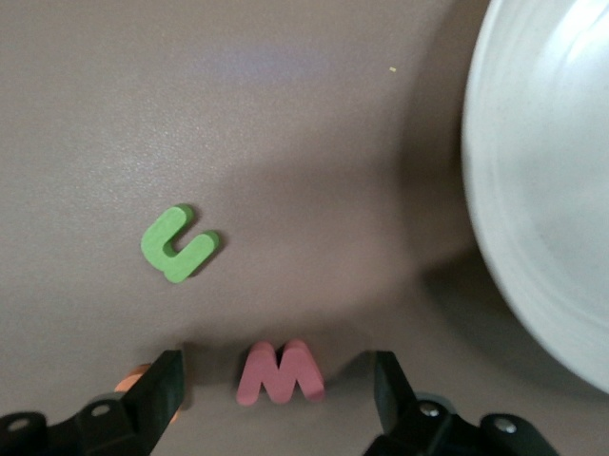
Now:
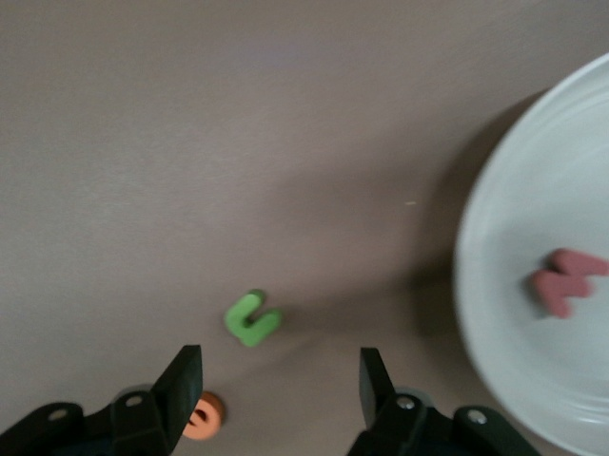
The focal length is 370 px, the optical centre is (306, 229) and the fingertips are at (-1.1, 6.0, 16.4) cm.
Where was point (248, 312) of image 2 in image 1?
[172, 234]
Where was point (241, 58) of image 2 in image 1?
out of view
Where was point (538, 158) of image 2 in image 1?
out of view
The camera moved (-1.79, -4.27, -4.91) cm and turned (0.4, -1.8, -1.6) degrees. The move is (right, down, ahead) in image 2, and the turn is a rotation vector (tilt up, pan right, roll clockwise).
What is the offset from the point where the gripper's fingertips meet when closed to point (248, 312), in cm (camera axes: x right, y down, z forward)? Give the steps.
Match in image 1: (172, 234)
Lens distortion: small
Without the rotation = (172, 234) rotated by (-0.4, 1.8, 1.6) degrees = (185, 233)
Parallax in y = 233 − 312 = -79 px
Pixels from centre = 233 − 229 = 4 px
Depth = (focal length × move down − pixels from centre × move ahead) / parallax = (370 × (-4.27) − 4 × (-4.91)) / (-79) = (-1579.9 − (-19.64)) / (-79) = -1560.26 / (-79) = 19.8 cm
Right of the camera = (x − centre x) × depth / focal length = (248 − 306) × 19.8 / 370 = -3.1 cm
Down from the camera = (y − centre y) × depth / focal length = (312 − 229) × 19.8 / 370 = 4.4 cm
From the fingertips = (right, down, depth) − fingertips = (-3.1, 4.4, 19.8) − (-1.1, 6.0, 16.4) = (-2.0, -1.6, 3.4) cm
Between the fingers? no
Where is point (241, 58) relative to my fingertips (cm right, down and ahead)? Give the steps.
Match in image 1: out of view, so can't triangulate
Depth by eye ≈ 18.1 cm
Right of the camera = (x − centre x) × depth / focal length = (241 − 306) × 18.1 / 370 = -3.2 cm
Down from the camera = (y − centre y) × depth / focal length = (58 − 229) × 18.1 / 370 = -8.4 cm
From the fingertips = (right, down, depth) − fingertips = (-3.2, -8.4, 18.1) − (-1.1, 6.0, 16.4) = (-2.1, -14.4, 1.7) cm
Between the fingers? no
